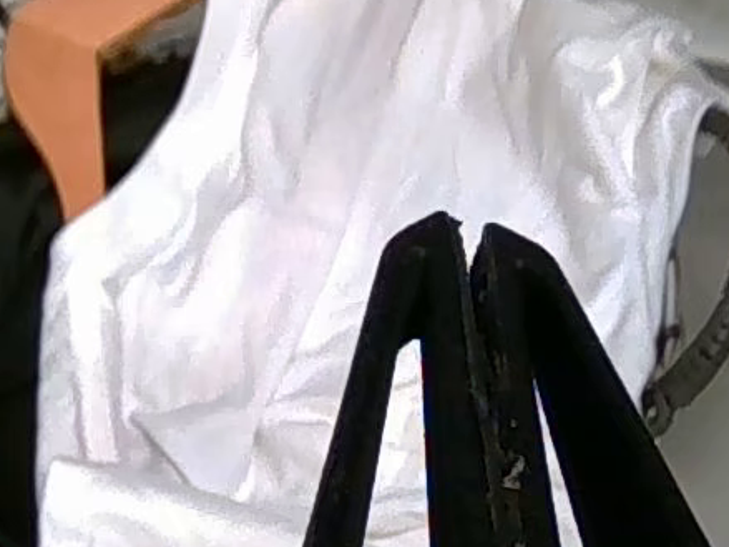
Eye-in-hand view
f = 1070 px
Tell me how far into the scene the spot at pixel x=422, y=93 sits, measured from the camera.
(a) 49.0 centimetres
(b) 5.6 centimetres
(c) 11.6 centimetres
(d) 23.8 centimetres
a
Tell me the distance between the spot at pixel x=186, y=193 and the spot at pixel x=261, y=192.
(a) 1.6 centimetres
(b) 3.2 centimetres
b
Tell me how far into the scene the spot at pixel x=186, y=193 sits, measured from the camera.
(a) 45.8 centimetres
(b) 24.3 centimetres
a
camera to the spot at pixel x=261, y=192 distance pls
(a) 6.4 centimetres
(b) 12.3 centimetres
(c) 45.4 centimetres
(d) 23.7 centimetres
c
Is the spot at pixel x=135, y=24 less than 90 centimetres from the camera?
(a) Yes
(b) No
a
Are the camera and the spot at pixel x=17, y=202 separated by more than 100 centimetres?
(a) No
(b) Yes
a
